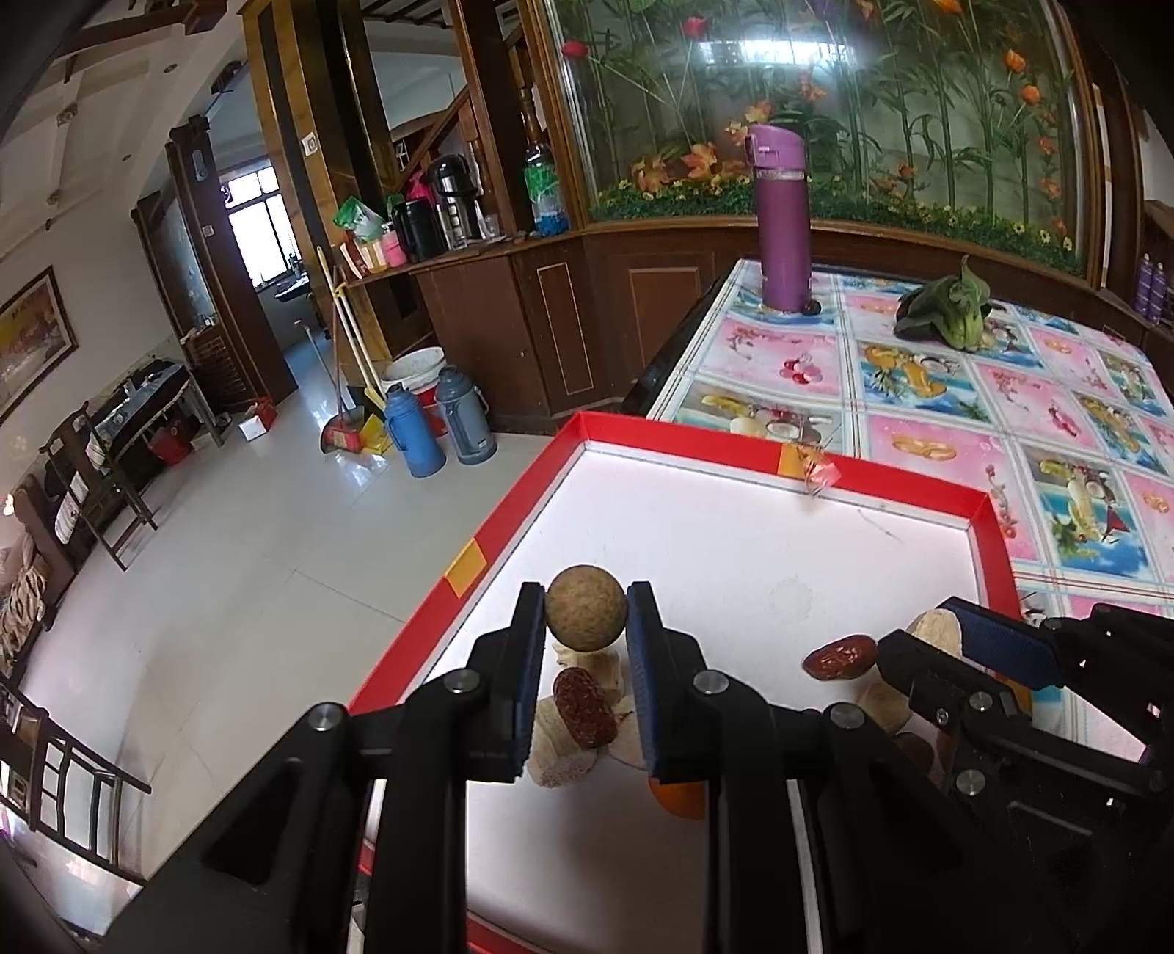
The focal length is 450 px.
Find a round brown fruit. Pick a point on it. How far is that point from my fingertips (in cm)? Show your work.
Where the fingertips would meet: at (581, 601), depth ≈ 13.1 cm
Round brown fruit: at (585, 607), depth ≈ 10.7 cm
Ahead = object depth − fingertip depth = 10.7 − 13.1 = -2.4 cm
Right of the fingertips ≈ 0.1 cm
Down from the fingertips ≈ -0.5 cm
Straight-line distance = √(ahead² + right² + down²) = √((-2.4)² + 0.1² + (-0.5)²) = 2.5 cm
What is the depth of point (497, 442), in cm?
174.4
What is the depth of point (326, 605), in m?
1.232
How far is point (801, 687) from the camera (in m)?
0.155
